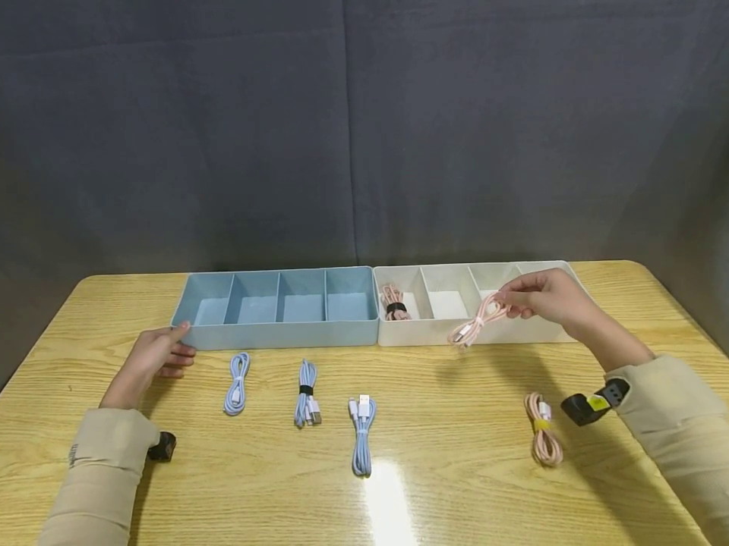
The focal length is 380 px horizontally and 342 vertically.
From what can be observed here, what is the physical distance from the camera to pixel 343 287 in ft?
2.04

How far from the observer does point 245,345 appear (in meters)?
0.54

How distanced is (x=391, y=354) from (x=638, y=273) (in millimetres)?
442

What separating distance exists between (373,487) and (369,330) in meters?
0.21

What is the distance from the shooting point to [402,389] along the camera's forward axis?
0.51 m

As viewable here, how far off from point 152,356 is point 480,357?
0.43 m

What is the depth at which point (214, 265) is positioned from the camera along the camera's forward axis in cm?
64.3

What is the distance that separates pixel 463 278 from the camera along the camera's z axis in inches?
24.23

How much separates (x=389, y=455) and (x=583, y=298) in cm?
28.4

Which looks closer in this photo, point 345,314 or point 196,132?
point 196,132

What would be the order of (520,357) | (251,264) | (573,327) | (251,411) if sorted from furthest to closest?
1. (251,264)
2. (520,357)
3. (251,411)
4. (573,327)

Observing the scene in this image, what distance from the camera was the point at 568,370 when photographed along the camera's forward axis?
53.9 centimetres

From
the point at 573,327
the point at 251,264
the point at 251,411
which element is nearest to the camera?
the point at 573,327

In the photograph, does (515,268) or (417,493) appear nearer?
(417,493)

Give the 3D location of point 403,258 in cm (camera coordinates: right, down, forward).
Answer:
(6.4, -2.8, 66.9)

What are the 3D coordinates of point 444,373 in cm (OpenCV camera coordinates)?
(10.5, 14.9, 52.8)

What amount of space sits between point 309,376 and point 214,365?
0.14 meters

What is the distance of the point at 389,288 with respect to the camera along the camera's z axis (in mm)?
590

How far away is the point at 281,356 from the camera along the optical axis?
1.763ft

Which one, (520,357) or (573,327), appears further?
(520,357)

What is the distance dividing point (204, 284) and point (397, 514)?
0.43 meters

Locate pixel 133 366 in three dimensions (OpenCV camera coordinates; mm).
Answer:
(-265, 118, 409)

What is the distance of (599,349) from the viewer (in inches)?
15.54
